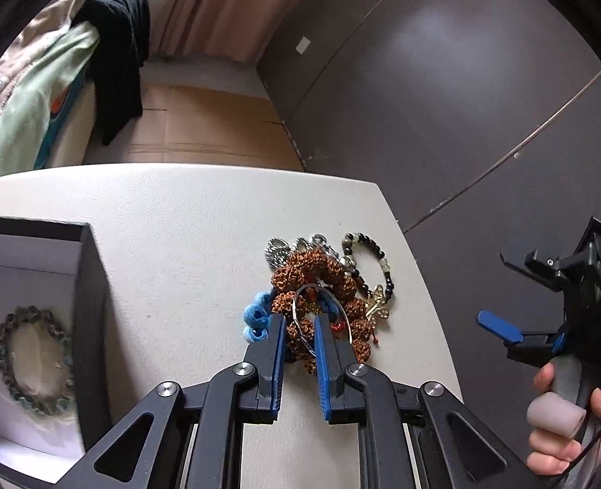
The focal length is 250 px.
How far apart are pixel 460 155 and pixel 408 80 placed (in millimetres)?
285

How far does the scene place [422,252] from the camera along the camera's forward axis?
23.89 inches

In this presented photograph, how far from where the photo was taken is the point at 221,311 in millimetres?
146

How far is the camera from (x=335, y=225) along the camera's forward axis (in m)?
0.236

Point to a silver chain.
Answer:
[280, 250]

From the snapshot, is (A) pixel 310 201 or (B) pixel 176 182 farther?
(A) pixel 310 201

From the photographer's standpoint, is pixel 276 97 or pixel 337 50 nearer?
pixel 337 50

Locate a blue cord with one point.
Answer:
(256, 319)

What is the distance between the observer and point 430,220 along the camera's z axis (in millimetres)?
583

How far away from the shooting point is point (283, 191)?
223mm

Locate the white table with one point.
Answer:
(183, 218)

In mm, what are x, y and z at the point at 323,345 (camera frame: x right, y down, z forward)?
(9, 41, 95)

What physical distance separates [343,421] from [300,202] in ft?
0.620

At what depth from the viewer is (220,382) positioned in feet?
0.224

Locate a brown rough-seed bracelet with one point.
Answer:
[313,266]

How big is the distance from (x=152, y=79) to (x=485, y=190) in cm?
136.9

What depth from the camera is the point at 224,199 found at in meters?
0.186

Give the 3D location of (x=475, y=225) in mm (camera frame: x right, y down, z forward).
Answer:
(410, -49, 482)

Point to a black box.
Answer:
[90, 299]

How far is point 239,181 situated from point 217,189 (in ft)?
0.077

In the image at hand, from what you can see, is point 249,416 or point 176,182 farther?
point 176,182

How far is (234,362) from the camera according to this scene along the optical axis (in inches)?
5.27

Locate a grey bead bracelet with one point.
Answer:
(33, 360)
